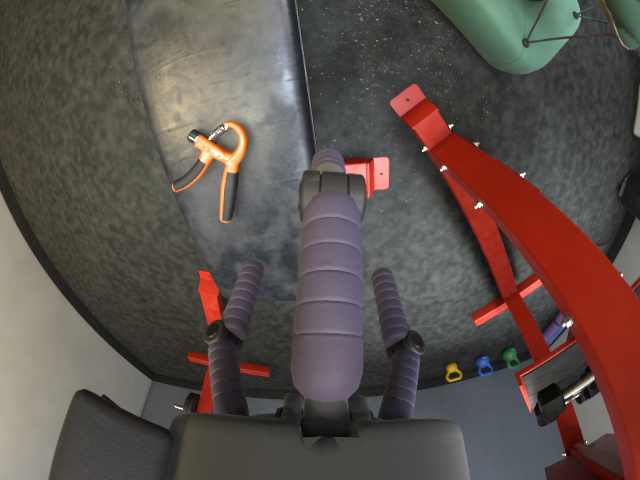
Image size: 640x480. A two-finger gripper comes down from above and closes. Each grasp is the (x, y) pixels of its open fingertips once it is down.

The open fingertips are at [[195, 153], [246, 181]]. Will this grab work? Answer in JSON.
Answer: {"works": true}

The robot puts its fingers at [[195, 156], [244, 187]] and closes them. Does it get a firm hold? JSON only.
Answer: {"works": true}

